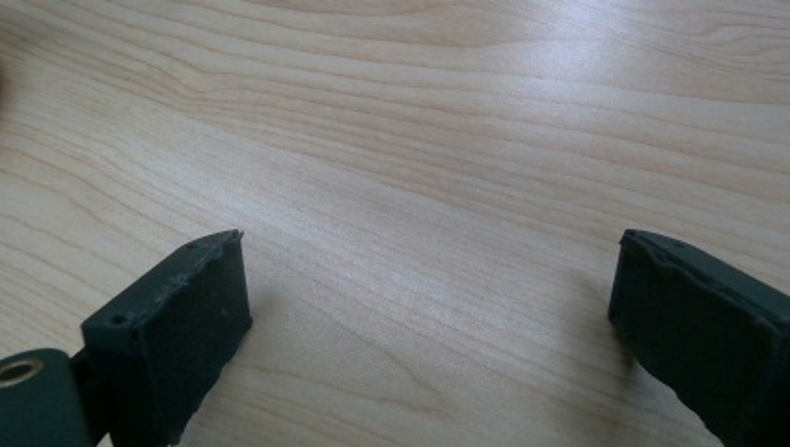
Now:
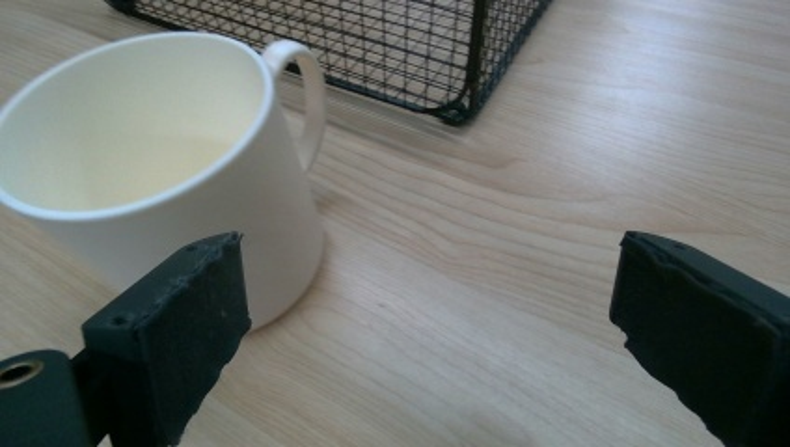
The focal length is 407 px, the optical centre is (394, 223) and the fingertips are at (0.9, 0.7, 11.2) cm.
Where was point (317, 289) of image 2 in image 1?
out of view
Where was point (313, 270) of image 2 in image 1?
out of view
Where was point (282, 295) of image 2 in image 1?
out of view
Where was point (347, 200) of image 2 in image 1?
[65, 33]
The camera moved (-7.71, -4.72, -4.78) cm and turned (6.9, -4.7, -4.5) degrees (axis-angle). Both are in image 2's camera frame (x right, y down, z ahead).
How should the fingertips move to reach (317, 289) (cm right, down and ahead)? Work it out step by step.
In image 1: out of view, so can't triangulate
Estimated depth ≈ 18.2 cm
Right of the camera = (x - centre x) × depth / focal length = (317 - 394) × 18.2 / 407 = -3.4 cm
Down from the camera = (y - centre y) × depth / focal length = (289 - 223) × 18.2 / 407 = 3.0 cm
Offset = (right, down, depth) - fingertips = (-3.4, 3.0, 18.2) - (0.9, 0.7, 11.2) = (-4.3, 2.3, 7.0) cm
Between the fingers? no
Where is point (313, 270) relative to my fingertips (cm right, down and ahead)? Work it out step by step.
In image 1: out of view, so can't triangulate
Estimated depth ≈ 17.7 cm
Right of the camera = (x - centre x) × depth / focal length = (313 - 394) × 17.7 / 407 = -3.5 cm
Down from the camera = (y - centre y) × depth / focal length = (270 - 223) × 17.7 / 407 = 2.0 cm
Offset = (right, down, depth) - fingertips = (-3.5, 2.0, 17.7) - (0.9, 0.7, 11.2) = (-4.4, 1.3, 6.5) cm
Between the fingers? no
